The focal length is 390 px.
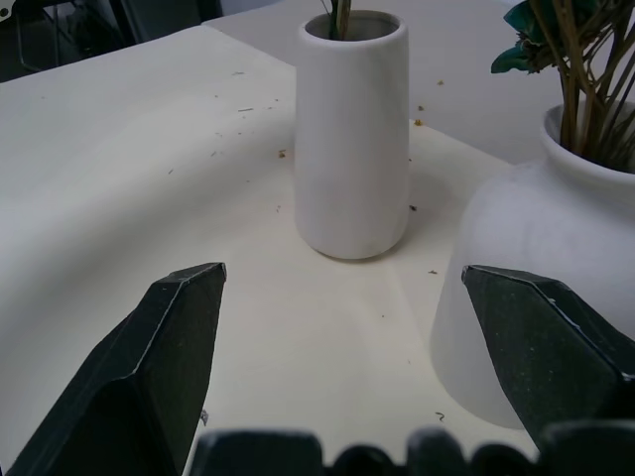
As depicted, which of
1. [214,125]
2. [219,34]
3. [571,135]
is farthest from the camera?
[219,34]

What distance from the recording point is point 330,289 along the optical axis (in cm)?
25.6

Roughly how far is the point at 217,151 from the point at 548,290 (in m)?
0.345

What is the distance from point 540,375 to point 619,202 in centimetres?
7.6

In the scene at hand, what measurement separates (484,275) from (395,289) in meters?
0.163

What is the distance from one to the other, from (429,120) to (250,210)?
0.715ft

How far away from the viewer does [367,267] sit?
0.878 ft

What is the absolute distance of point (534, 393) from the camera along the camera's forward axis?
2.89 inches

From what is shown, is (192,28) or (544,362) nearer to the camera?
(544,362)

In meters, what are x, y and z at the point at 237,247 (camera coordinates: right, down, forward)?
(-0.054, 0.007, 0.285)

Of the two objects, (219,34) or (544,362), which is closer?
(544,362)

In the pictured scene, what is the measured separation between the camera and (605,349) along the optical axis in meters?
0.061

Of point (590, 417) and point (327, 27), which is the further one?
point (327, 27)

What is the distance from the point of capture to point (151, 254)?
28.2 cm

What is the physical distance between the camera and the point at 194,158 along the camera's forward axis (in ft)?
1.215

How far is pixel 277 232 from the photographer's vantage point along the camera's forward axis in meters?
0.295

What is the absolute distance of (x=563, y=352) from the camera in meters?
0.067

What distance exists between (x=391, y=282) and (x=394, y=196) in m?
0.058

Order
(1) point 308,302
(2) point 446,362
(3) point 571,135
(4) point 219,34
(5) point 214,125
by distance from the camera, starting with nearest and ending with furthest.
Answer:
(3) point 571,135 < (2) point 446,362 < (1) point 308,302 < (5) point 214,125 < (4) point 219,34

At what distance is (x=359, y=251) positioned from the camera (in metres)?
0.256

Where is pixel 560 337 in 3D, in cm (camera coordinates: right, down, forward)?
(4.4, 1.8, 6.8)

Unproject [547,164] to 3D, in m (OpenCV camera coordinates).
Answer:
(0.080, -0.025, 0.132)
